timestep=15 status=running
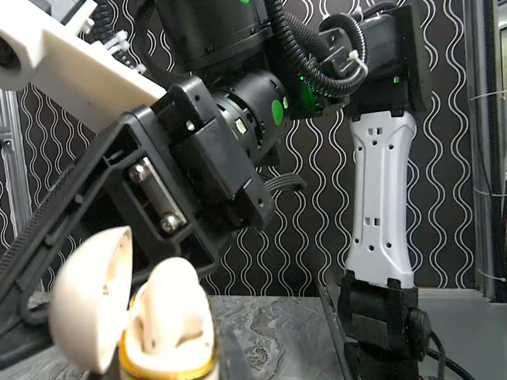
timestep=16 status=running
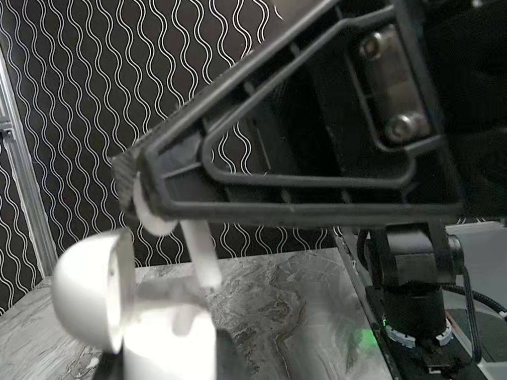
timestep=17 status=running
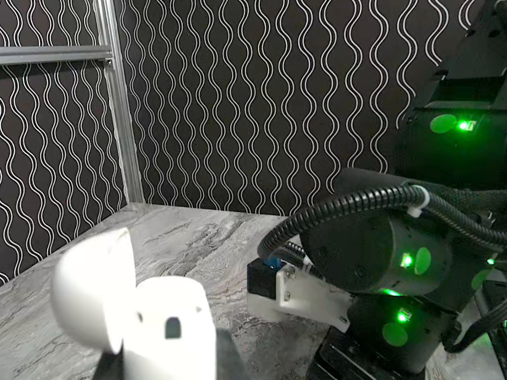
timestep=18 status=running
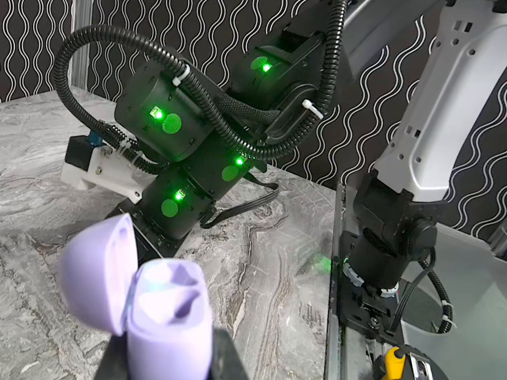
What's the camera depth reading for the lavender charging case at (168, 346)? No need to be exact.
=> 3 inches or so.
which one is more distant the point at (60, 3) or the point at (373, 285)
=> The point at (60, 3) is further away.
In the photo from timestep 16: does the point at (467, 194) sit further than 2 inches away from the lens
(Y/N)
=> Y
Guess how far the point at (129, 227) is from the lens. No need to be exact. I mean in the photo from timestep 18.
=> Close to 3 inches.
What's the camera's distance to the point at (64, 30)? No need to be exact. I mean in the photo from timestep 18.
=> Approximately 30 inches.
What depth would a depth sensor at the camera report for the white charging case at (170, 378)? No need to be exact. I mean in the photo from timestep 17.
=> Maybe 3 inches.
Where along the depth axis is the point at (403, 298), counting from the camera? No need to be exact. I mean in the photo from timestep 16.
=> Roughly 18 inches.
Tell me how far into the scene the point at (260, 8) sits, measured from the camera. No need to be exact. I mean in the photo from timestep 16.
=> 26 inches or so.
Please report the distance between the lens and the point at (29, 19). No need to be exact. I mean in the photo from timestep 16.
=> Maybe 27 inches.
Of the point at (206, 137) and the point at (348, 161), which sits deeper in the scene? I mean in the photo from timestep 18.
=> The point at (348, 161), I'd say.
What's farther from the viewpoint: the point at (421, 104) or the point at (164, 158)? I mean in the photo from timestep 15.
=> The point at (421, 104) is the farther one.
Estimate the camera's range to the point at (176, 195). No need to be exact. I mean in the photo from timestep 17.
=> Its depth is about 36 inches.
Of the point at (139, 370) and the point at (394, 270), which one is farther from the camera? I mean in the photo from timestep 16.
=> The point at (394, 270) is farther.
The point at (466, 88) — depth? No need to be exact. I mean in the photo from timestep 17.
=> I'd estimate 11 inches.
